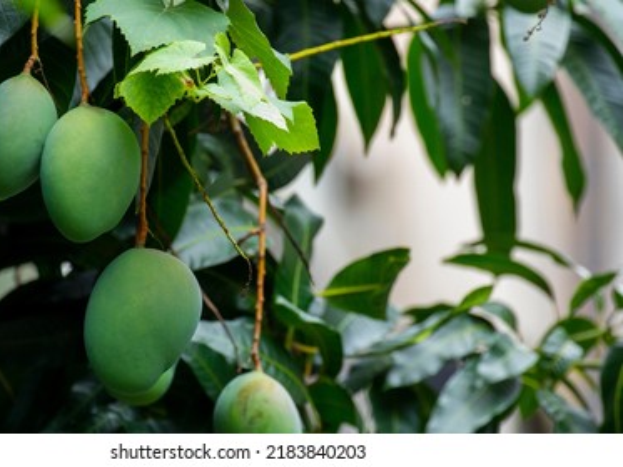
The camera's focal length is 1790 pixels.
**Which is closer to the camera if you compare the unripe mango @ (x=141, y=319) and the green leaf @ (x=498, y=177)?**
The unripe mango.

**Which sits in front relative to the camera, pixel (x=587, y=52) or pixel (x=64, y=182)?**
Pixel (x=64, y=182).

**Could you work out the distance between pixel (x=35, y=374) and the unripe mango @ (x=141, y=319)? Round it.**
56 centimetres.

**I'd like the distance from the camera to pixel (x=179, y=326). Round it.**
121 centimetres.

**Give me the direct distance from the green leaf @ (x=498, y=177) to pixel (x=587, y=52). Round it.**
17 centimetres.

**In the actual world, pixel (x=179, y=326) is how far from pixel (x=64, y=182)? Round it.**
13 centimetres.

